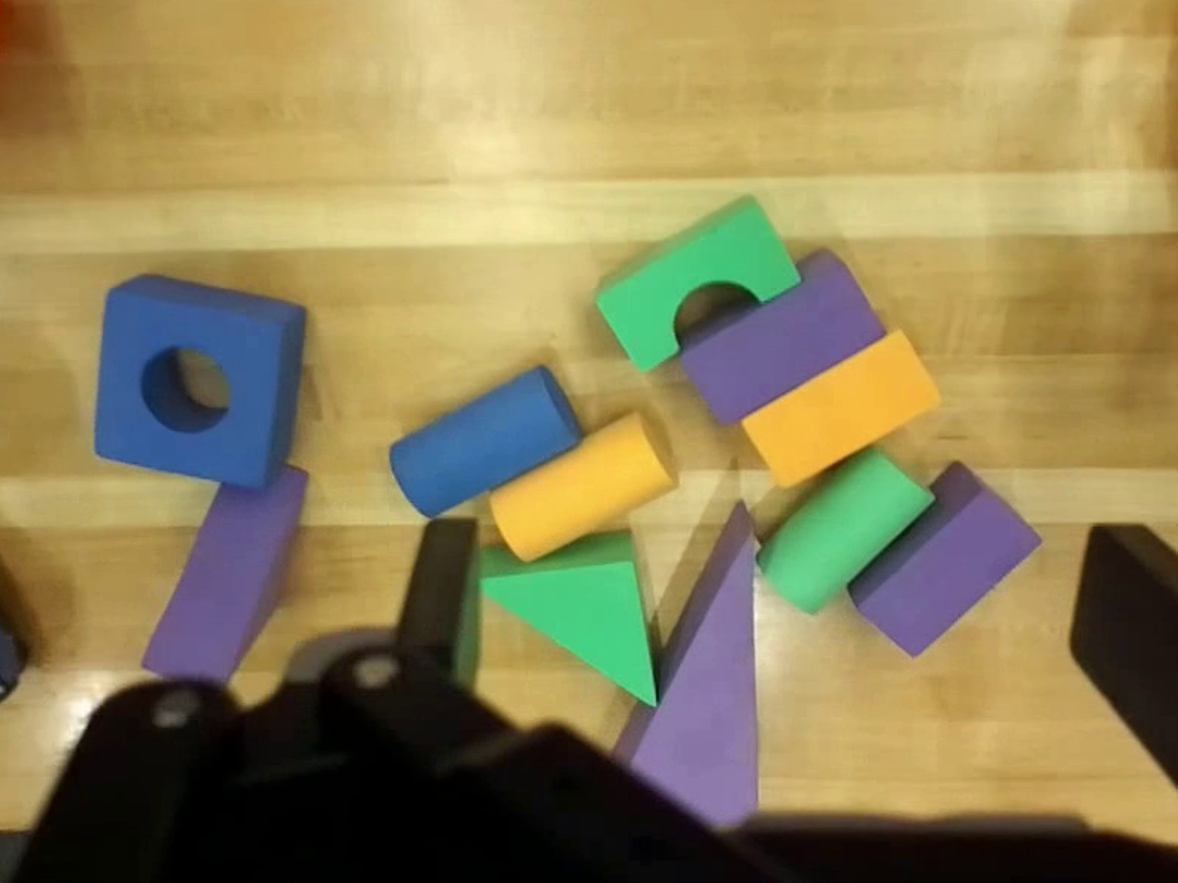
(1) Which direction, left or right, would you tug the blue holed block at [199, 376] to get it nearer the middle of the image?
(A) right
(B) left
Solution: A
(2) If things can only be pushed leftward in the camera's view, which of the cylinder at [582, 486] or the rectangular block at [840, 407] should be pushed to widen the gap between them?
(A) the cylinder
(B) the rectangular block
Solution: A
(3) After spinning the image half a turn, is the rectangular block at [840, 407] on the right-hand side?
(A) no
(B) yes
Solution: A
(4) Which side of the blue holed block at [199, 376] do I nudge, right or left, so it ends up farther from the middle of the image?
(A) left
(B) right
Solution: B
